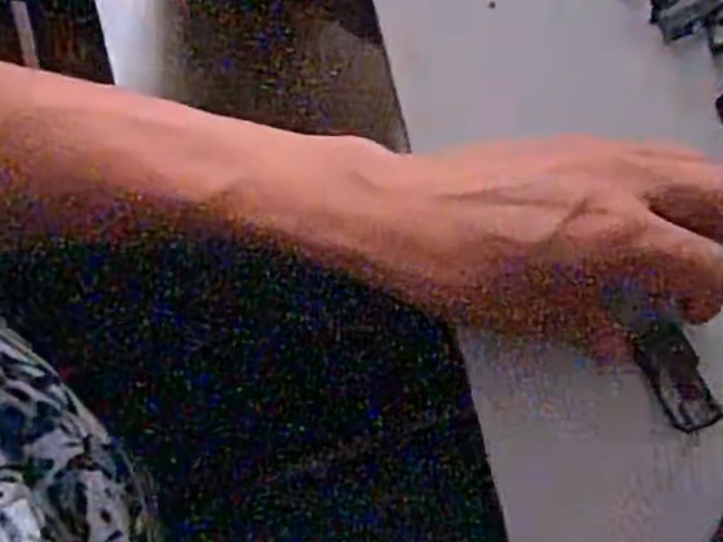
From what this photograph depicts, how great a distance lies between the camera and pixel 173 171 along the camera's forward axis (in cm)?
30.2

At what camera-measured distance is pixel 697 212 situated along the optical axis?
0.284 m

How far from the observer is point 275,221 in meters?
0.289

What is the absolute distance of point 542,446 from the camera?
33.5cm

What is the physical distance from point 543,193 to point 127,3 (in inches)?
18.35

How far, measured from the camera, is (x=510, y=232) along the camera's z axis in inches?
10.71

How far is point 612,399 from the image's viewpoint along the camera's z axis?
0.328 meters

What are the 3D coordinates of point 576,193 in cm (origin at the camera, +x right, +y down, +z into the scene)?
(6.9, -2.5, 27.2)

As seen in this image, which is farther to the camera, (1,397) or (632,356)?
(1,397)

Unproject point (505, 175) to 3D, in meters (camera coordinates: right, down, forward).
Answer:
(0.047, -0.032, 0.281)

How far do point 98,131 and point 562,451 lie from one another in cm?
21.0

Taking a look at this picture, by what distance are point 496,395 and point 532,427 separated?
0.061ft

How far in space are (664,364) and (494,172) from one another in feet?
0.341

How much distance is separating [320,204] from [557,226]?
0.255 ft

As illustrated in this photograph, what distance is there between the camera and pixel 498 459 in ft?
1.111

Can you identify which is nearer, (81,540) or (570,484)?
(570,484)

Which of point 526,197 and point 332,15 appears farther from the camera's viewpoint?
point 332,15

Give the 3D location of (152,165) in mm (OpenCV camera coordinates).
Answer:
(-72, -36, 304)

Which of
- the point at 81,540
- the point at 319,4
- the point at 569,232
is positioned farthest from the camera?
the point at 319,4

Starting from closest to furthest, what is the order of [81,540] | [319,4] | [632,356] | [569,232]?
[569,232], [632,356], [81,540], [319,4]

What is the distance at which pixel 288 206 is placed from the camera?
0.289 meters

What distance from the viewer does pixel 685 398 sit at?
31.8 centimetres

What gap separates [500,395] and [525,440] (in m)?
0.020
